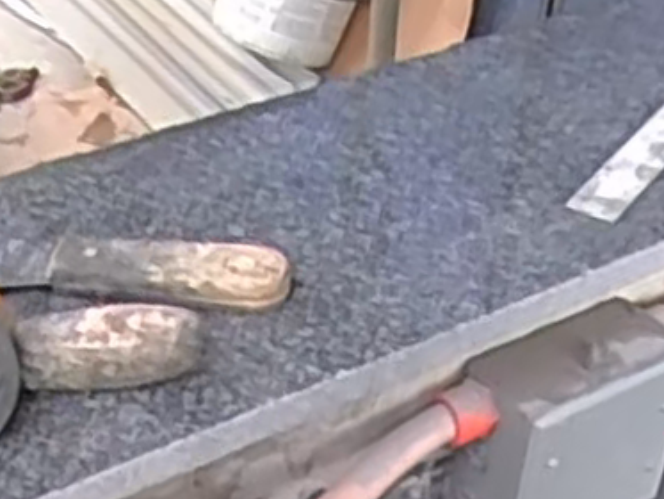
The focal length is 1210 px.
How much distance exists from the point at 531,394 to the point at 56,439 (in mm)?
266

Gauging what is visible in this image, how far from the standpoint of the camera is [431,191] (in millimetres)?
614

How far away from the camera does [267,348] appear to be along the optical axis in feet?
1.684

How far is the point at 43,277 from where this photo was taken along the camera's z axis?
0.529 m

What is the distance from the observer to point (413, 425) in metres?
0.628

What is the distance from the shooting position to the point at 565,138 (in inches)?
26.09

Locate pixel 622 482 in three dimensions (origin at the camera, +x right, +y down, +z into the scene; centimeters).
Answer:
(16.3, 13.1, 69.0)

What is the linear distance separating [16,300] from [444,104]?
278 mm

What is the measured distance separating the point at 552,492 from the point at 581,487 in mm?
22

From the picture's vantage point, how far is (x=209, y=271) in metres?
0.527

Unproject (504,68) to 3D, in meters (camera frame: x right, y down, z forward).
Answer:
(0.101, -0.106, 0.721)

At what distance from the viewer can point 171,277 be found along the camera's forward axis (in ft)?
1.720

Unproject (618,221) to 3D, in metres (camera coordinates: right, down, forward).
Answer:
(0.139, -0.013, 0.598)

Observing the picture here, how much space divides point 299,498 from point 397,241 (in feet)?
0.490

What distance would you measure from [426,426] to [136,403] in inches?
7.63

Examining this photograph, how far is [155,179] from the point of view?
24.02 inches

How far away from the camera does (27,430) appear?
467 mm
